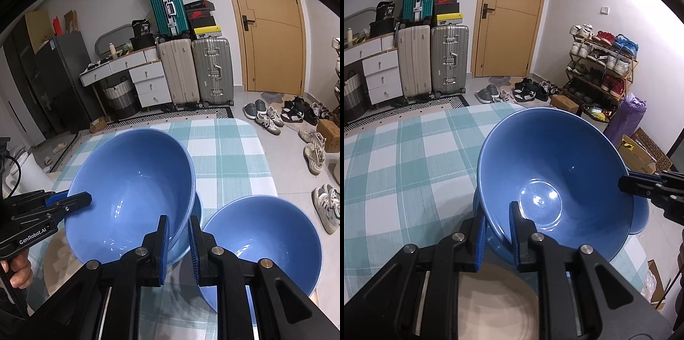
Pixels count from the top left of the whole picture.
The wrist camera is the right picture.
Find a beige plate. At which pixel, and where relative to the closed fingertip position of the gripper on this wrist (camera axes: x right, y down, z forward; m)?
(495, 300), offset (-0.012, 0.199, 0.077)

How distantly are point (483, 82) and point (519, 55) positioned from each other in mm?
920

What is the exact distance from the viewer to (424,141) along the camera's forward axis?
42.5cm

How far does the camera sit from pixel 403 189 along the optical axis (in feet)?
1.03

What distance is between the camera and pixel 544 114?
18.6 centimetres

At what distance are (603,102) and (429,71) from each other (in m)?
2.04

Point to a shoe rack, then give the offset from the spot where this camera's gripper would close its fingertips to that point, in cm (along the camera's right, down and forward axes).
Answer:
(599, 68), offset (106.6, -119.8, 128.0)

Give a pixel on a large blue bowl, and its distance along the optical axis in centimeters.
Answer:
(550, 167), 22.0 centimeters

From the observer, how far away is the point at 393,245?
0.23 m

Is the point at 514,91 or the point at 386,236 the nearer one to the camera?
the point at 386,236

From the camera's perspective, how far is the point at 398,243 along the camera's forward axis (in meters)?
0.23

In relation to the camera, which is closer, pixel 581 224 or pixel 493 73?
pixel 581 224

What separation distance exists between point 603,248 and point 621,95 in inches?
71.17

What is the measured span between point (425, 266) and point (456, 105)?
1.83m

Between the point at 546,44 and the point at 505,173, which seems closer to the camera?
the point at 505,173

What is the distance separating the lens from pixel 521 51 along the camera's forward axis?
2289 millimetres

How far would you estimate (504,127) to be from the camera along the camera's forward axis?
162mm

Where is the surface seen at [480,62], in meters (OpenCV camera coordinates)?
(-0.501, -1.752, 2.144)

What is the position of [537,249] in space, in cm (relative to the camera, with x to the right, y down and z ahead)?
(1.3, 4.0, 7.3)

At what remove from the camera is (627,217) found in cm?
15.7
